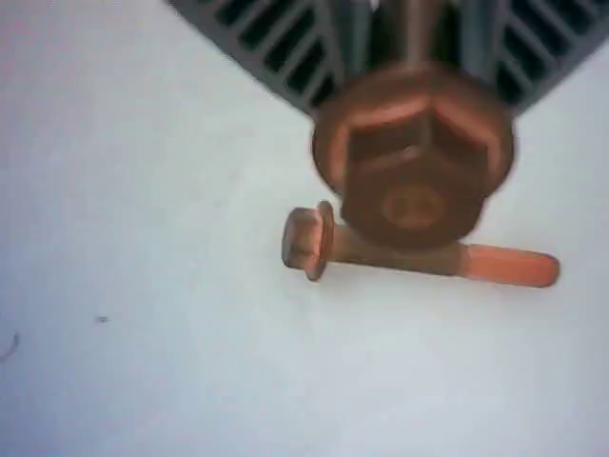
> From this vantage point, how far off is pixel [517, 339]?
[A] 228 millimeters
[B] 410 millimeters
A
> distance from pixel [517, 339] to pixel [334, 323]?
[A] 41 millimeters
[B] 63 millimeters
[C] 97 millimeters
C
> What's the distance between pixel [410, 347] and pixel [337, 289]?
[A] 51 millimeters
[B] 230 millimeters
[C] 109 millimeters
A
